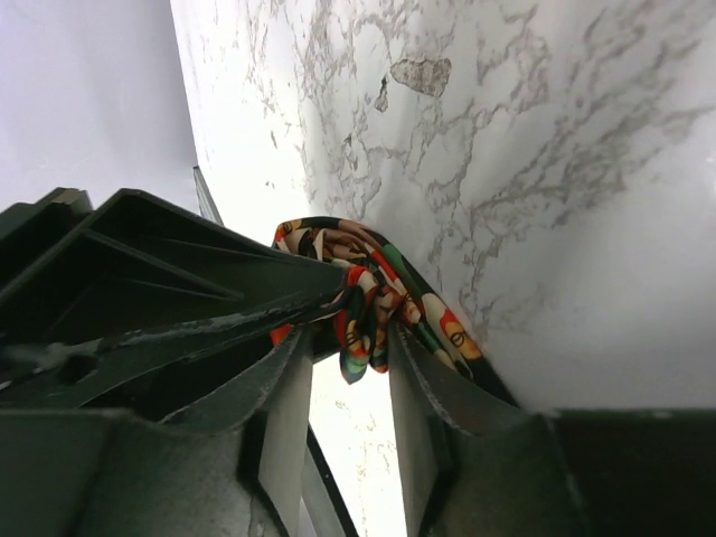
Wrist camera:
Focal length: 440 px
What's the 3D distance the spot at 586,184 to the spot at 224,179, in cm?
~40.3 cm
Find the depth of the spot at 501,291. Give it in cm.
I'd estimate 10.5 cm.
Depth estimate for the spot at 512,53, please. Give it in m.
0.084 m, roughly.
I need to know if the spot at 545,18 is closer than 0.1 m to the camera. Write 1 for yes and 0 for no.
1
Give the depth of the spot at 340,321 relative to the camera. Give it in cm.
Around 15.0 cm.
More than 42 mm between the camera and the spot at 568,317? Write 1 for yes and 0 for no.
1
